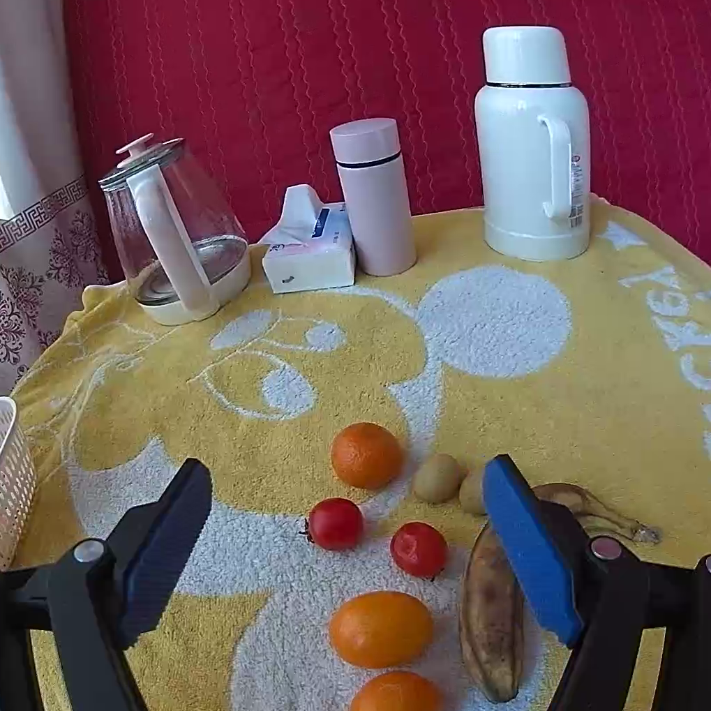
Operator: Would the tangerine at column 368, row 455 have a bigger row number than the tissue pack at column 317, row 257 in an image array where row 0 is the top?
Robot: yes
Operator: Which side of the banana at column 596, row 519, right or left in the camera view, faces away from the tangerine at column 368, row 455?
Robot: right
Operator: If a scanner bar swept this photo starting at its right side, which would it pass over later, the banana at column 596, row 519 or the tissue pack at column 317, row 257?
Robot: the tissue pack
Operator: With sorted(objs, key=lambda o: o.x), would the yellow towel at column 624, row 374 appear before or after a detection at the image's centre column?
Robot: after
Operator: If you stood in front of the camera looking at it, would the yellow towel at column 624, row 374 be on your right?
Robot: no
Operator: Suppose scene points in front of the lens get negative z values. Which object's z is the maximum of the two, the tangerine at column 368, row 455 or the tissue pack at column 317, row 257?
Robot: the tangerine
